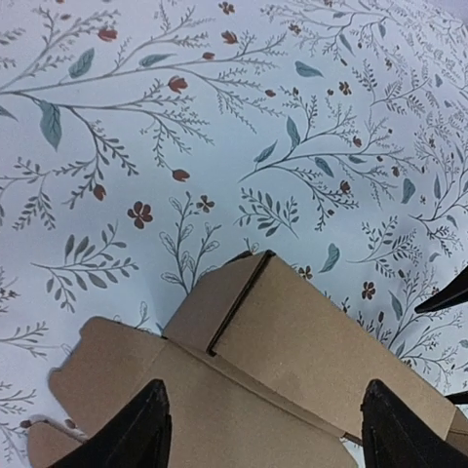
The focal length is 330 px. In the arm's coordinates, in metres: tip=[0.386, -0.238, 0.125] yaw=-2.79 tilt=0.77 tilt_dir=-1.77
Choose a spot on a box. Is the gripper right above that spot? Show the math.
Box: at (266, 370)
Going straight down, the gripper lands at: (179, 343)
Error right in the picture ≈ 0.016 m
Error up in the picture ≈ 0.002 m
Picture right, in the arm's axes = (cos(yaw), sin(yaw)) = (cos(-2.79), sin(-2.79)) = (-0.939, -0.344)
Picture up, in the arm's axes = (-sin(yaw), cos(yaw)) = (0.344, -0.939)
Move = error right × picture right + error up × picture up = 0.016 × (-0.939, -0.344) + 0.002 × (0.344, -0.939) = (-0.014, -0.007) m
New position = tip + move = (0.386, -0.238) + (-0.014, -0.007) = (0.372, -0.245) m
Length of the move = √((-0.014)² + (-0.007)²) = 0.016 m
Lined up (within 0.02 m)? 0.016 < 0.02, so yes
